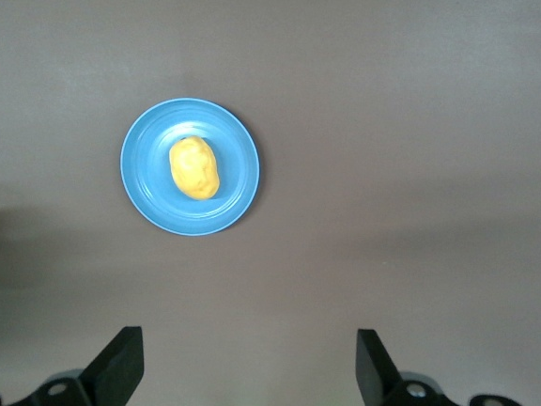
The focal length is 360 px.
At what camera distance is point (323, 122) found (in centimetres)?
52.9

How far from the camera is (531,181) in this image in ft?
1.777

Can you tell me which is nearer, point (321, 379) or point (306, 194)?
point (306, 194)

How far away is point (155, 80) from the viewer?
520 mm

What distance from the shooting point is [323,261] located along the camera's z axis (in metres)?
0.577

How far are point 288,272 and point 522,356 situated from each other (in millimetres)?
434

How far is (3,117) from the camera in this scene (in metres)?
0.536

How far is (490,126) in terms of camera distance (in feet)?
1.720

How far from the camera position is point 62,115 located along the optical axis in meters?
0.534

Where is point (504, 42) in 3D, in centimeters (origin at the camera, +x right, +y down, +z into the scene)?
(32.8, -22.5, 49.9)

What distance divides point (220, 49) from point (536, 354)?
0.718 meters

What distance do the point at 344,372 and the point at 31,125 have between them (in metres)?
0.636

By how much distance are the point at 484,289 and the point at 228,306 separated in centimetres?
41.9

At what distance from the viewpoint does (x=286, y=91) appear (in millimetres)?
520

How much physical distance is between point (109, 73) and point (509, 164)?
60.3 centimetres

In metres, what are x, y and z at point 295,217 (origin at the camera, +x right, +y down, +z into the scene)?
(0.038, 0.022, 0.561)

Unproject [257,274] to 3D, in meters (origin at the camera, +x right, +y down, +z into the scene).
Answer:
(-0.020, 0.115, 0.584)

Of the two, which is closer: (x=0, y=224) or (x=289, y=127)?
(x=289, y=127)

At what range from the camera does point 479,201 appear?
55.0 cm

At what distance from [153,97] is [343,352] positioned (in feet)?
1.673
